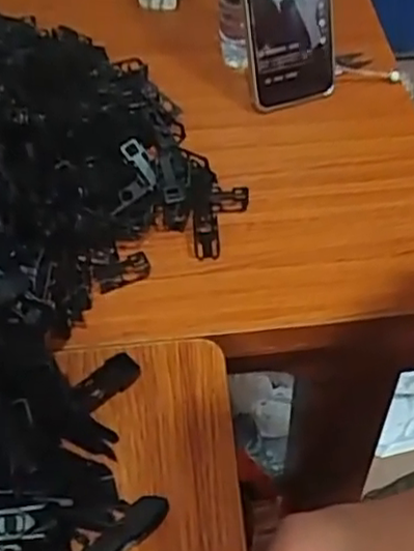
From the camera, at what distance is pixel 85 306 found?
0.50m

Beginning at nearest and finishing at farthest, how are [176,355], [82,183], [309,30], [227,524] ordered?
[227,524] → [176,355] → [82,183] → [309,30]

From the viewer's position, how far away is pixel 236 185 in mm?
573

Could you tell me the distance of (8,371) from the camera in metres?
0.40

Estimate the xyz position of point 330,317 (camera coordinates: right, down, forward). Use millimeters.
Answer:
(87, 29, 487)

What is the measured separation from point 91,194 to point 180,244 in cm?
7.4

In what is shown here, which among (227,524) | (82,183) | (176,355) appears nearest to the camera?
(227,524)

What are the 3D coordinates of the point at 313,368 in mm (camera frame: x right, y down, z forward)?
(87, 76, 566)

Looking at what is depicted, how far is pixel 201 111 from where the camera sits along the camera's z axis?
62.8cm

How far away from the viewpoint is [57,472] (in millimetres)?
382

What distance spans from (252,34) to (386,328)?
0.889 ft

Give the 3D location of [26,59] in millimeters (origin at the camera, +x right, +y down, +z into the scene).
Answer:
(-146, -176, 605)

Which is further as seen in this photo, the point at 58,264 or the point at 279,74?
the point at 279,74

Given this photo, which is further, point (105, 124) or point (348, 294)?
point (105, 124)

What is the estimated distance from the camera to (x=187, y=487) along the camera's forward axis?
40.8 centimetres

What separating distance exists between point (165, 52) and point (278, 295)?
322 millimetres

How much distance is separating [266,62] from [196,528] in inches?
15.61

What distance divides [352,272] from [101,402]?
0.669 feet

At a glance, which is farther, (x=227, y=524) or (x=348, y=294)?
(x=348, y=294)

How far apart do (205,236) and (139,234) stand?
0.05m

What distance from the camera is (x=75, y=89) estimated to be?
591 millimetres

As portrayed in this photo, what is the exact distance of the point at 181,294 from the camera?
507mm

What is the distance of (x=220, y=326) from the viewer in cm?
48.4
